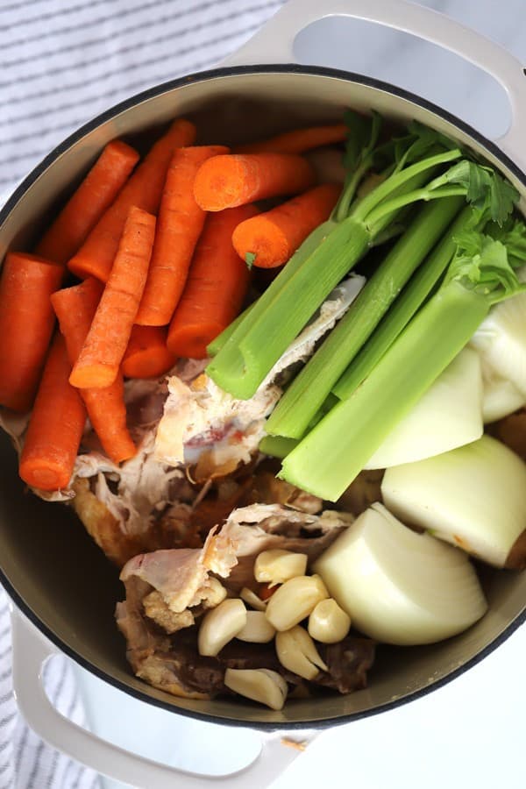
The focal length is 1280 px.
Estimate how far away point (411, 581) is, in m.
0.58
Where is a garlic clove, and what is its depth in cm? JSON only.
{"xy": [294, 600], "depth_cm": 58.2}
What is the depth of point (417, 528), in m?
0.60
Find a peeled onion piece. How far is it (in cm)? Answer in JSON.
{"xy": [400, 582], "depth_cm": 57.6}
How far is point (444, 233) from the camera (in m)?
0.58
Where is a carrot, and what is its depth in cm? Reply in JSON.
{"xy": [95, 400], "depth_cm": 59.0}
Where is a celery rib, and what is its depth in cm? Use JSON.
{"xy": [358, 322], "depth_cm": 57.3}
